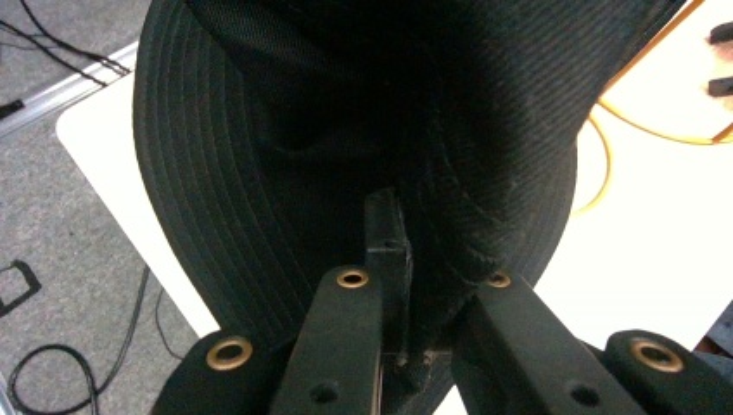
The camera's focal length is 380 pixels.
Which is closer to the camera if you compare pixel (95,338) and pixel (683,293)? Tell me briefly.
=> Looks like pixel (683,293).
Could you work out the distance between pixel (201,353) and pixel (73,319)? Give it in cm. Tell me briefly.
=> Close to 116 cm.
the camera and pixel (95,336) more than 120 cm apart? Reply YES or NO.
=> NO.
